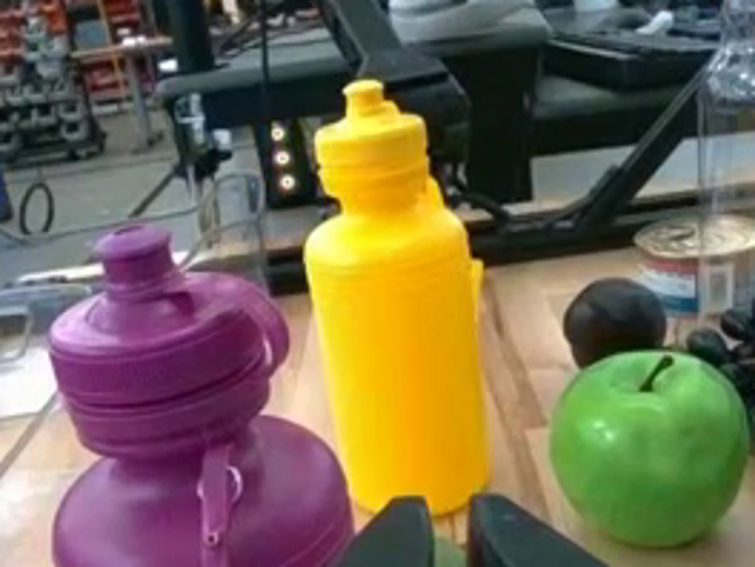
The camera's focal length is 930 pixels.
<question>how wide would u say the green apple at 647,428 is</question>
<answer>77mm</answer>
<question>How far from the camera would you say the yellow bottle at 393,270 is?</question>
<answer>381mm</answer>
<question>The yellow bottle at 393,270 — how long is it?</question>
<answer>196mm</answer>
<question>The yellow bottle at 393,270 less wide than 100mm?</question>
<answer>yes</answer>
